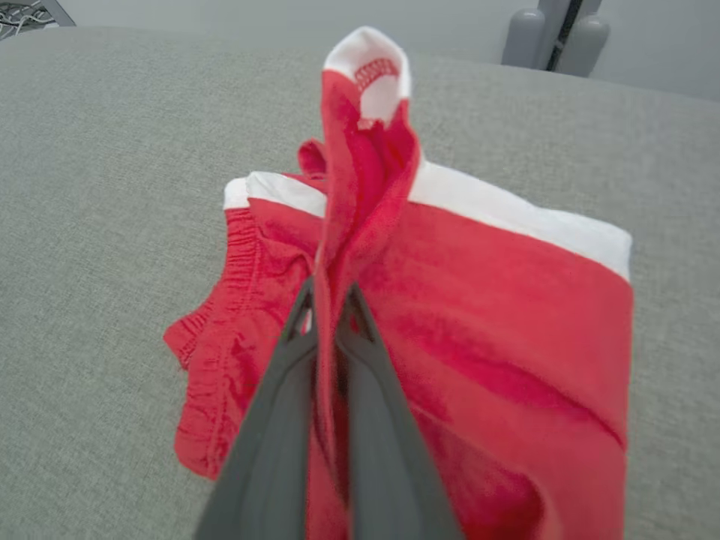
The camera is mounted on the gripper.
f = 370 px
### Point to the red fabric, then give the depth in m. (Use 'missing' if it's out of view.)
(500, 315), 0.133 m

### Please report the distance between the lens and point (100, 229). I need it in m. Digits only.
0.211

